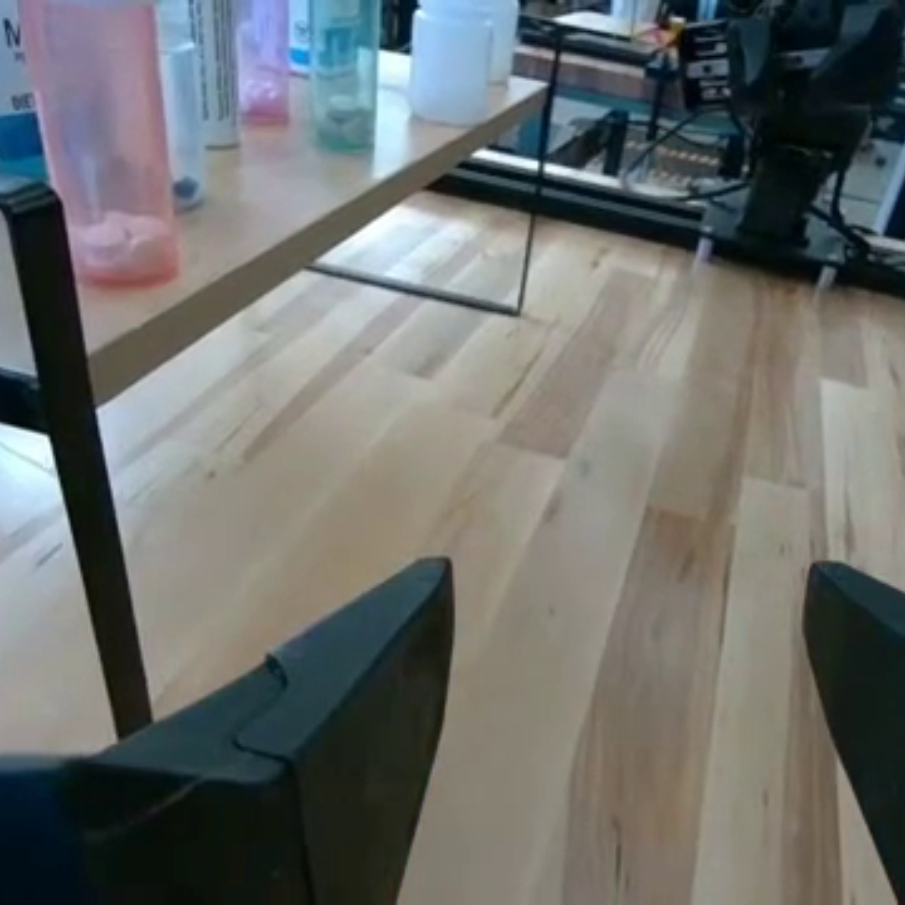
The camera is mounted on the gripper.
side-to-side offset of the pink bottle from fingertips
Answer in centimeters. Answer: Left 10.5 cm
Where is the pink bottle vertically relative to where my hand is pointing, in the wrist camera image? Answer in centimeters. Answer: Up 6.0 cm
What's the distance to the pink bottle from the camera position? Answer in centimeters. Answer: 16.3 cm
